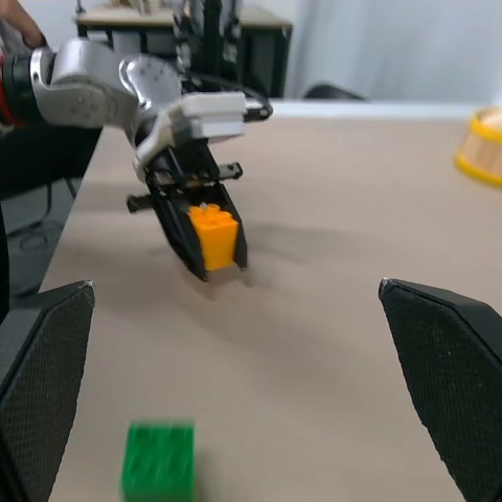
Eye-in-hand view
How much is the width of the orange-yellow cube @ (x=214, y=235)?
It's about 1.1in across.
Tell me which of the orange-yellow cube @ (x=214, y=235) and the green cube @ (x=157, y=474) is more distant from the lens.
I'd go with the orange-yellow cube.
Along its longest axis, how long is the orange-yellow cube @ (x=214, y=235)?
Approximately 1.9in.
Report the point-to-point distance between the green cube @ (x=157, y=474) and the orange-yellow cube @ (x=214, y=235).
I'd say 6.6in.
